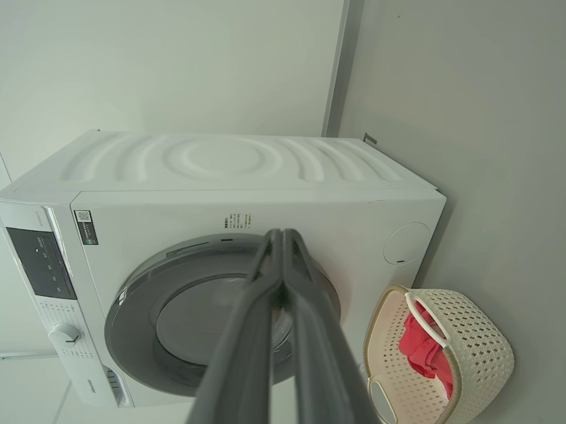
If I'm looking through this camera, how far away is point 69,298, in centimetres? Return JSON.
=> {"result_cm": 41.8}
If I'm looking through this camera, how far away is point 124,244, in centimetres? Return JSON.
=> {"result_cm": 38.5}
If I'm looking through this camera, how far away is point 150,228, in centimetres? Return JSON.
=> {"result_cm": 38.2}
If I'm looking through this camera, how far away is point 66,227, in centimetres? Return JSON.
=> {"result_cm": 35.8}
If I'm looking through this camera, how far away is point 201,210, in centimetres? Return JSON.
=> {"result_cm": 38.7}
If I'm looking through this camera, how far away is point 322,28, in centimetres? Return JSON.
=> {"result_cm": 81.4}
